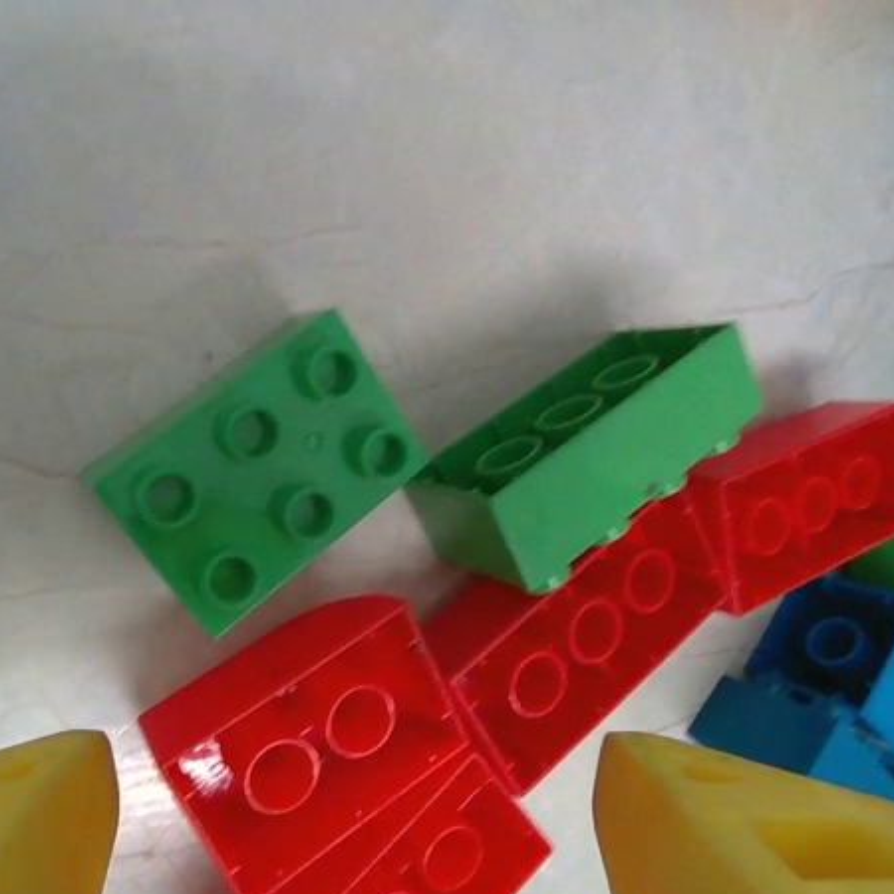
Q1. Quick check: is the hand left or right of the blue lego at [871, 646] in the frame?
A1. left

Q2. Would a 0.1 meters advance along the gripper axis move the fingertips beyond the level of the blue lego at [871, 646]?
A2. yes

